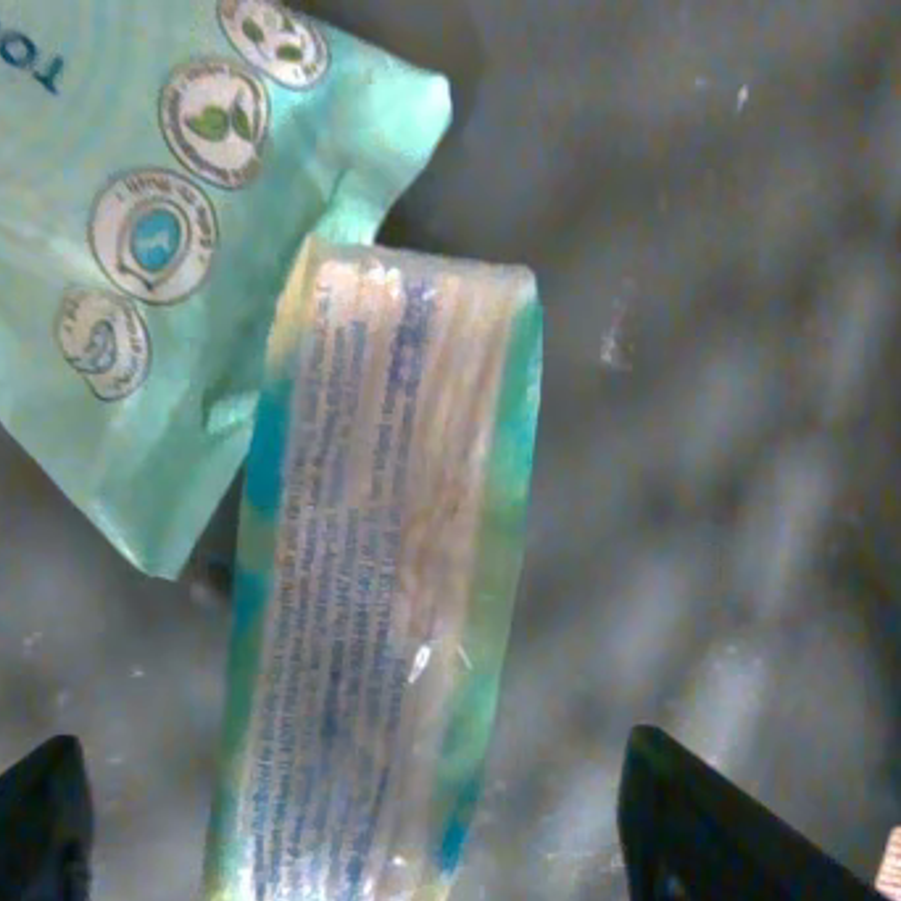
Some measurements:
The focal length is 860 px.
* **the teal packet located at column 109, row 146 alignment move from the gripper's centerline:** Left: 2.7 centimeters, up: 6.3 centimeters
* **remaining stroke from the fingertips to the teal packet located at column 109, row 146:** 3.0 centimeters
